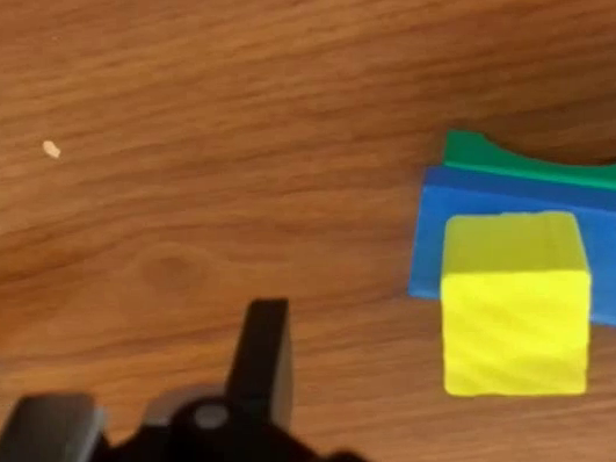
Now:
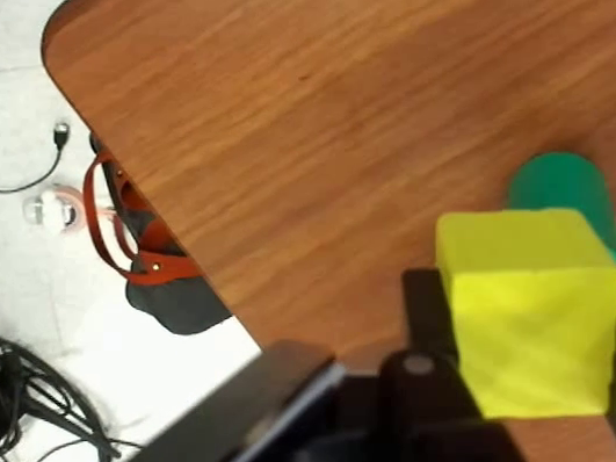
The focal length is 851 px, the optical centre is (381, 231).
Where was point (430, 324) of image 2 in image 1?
on the gripper
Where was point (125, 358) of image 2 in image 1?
out of view
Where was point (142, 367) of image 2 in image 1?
out of view
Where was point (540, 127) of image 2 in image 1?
out of view
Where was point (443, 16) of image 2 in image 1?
out of view
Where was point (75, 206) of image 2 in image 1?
out of view
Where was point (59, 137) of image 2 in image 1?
out of view
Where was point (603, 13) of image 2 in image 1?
out of view
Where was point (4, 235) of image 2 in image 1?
out of view
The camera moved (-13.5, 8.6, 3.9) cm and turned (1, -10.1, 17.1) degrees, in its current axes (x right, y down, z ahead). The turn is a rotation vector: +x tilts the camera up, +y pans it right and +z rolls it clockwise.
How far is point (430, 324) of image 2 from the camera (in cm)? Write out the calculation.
Same point in image 1: it moves with the camera, so can't triangulate
Depth by eye ≈ 14.2 cm
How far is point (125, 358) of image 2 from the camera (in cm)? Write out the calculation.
Same point in image 1: out of view, so can't triangulate
Depth by eye ≈ 125.7 cm
